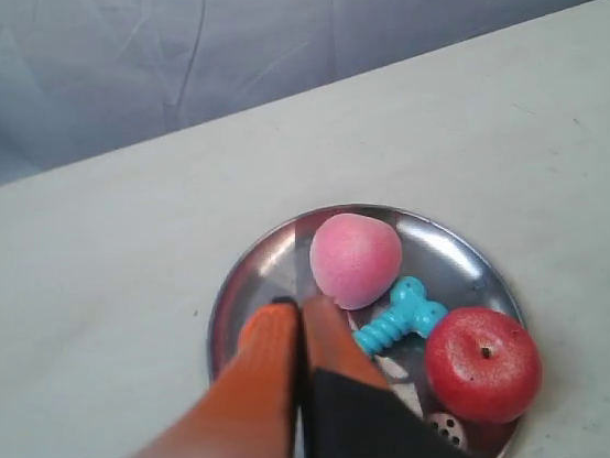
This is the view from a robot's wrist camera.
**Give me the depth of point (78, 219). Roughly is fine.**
approx. 57 centimeters

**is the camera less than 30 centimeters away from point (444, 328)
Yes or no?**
no

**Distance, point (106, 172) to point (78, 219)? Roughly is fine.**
approx. 7 centimeters

